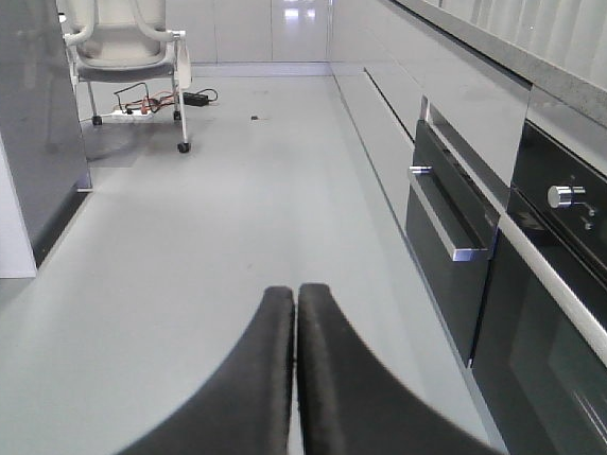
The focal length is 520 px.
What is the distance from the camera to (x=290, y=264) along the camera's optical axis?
1.735 metres

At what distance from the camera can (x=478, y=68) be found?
40.32 inches

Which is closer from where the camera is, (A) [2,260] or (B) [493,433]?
(B) [493,433]

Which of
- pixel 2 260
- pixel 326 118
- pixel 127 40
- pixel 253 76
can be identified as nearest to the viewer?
pixel 2 260

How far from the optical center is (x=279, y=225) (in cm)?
195.6

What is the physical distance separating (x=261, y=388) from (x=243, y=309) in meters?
1.490

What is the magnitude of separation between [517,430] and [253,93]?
287.1 centimetres

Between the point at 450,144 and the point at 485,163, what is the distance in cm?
24.2

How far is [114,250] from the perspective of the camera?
180.1 centimetres

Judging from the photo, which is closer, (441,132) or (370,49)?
(441,132)

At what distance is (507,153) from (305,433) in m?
0.897

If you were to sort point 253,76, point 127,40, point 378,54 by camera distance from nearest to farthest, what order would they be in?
point 378,54, point 127,40, point 253,76

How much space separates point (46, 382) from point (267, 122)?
1.965 meters

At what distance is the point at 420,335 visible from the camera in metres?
1.457

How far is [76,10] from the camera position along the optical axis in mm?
2140

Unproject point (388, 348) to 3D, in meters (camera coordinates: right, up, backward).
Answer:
(0.224, -0.318, -1.410)

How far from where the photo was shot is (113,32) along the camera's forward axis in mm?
2233

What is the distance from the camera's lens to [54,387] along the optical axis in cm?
128.6

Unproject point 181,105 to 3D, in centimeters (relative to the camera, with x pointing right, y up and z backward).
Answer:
(-60.6, 60.8, -257.8)

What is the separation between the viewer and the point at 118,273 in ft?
5.540

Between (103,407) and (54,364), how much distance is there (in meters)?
0.213

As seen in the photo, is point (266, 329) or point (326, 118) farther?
point (326, 118)

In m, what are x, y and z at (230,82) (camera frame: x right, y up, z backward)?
(-0.518, 1.036, -3.678)
